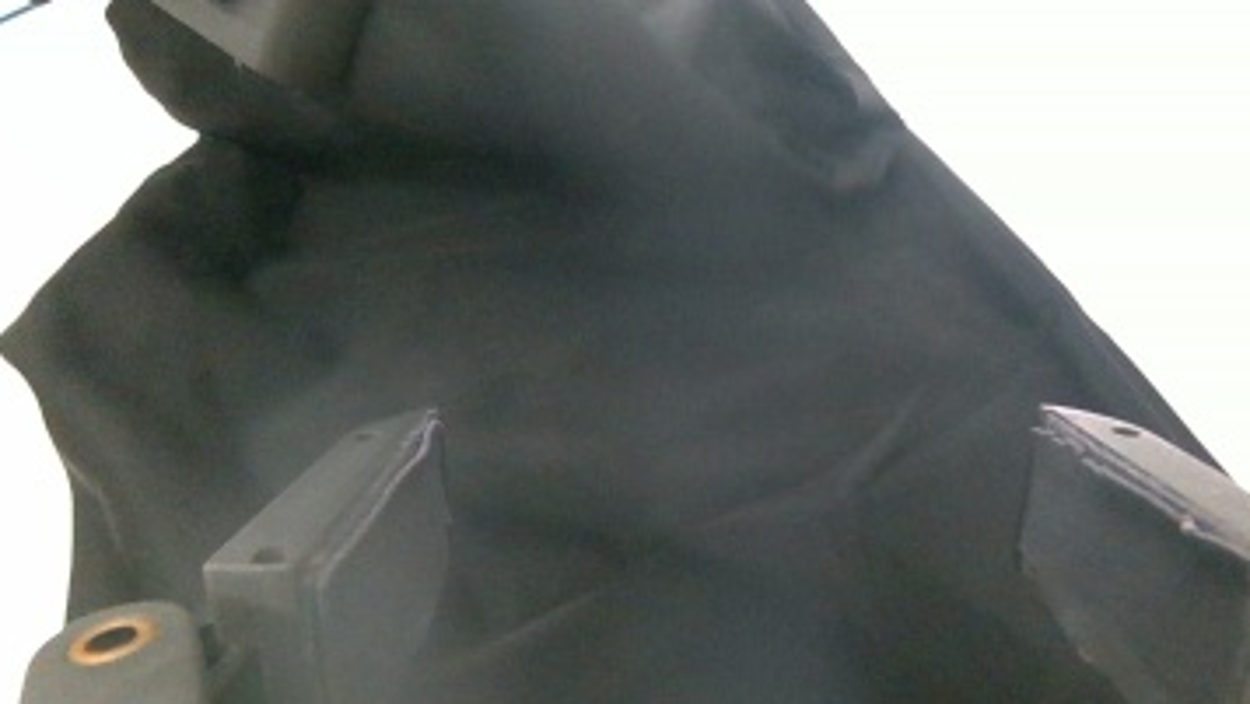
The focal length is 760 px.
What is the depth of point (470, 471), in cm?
15.0
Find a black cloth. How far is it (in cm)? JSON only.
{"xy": [610, 236], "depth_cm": 18.1}
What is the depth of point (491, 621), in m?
0.126
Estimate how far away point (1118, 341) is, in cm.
15.4
